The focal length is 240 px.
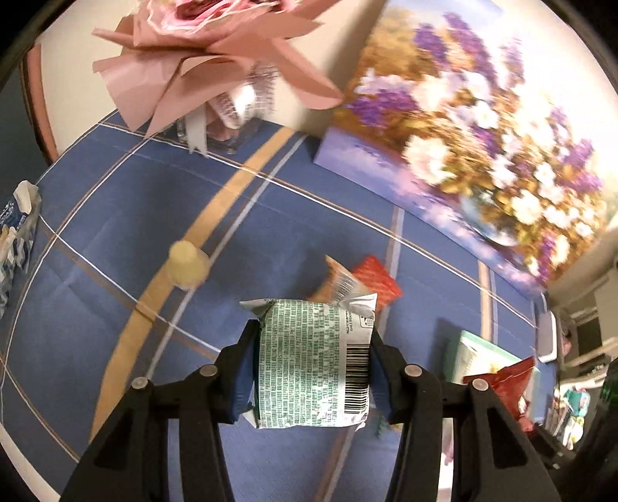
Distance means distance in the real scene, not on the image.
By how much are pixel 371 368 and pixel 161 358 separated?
7.53 inches

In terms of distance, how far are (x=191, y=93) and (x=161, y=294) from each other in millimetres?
206

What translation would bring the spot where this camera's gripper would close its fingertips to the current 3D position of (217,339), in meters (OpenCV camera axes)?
(-0.085, 0.035, 0.074)

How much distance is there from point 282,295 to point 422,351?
0.602ft

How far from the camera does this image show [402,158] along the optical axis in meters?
0.303

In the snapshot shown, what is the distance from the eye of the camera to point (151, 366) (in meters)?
0.172

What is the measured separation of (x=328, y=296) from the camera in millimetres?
205

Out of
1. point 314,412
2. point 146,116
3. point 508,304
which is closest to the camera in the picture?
point 314,412

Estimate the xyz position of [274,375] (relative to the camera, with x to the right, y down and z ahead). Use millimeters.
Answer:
(-14, 44, 88)

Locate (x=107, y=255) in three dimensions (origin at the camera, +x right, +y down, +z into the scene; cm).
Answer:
(-23.3, -1.2, 20.1)

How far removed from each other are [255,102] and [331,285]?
21.0cm

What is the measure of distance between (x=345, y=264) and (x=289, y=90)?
1.031 ft

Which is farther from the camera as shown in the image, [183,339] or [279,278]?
[279,278]

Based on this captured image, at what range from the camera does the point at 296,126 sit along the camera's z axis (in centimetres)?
38.6

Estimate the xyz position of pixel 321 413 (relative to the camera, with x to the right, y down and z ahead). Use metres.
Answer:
(0.006, 0.062, 0.085)

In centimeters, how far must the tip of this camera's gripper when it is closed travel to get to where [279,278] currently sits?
12.5

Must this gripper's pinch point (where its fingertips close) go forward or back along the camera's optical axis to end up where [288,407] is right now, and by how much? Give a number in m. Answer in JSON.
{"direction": "back", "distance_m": 0.047}

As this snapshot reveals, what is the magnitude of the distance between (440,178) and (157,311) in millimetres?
405

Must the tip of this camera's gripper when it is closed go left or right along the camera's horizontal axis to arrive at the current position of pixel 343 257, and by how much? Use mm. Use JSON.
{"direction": "right", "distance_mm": 43}

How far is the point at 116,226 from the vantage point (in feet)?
0.719

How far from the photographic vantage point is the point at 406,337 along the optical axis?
257mm

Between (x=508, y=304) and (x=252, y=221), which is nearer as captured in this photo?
(x=252, y=221)

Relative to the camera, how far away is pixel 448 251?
0.348 m

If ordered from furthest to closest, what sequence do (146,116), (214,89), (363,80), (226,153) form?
(226,153) > (363,80) > (146,116) > (214,89)

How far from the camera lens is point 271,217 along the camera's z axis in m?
0.284

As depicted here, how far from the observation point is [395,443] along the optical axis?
193 millimetres
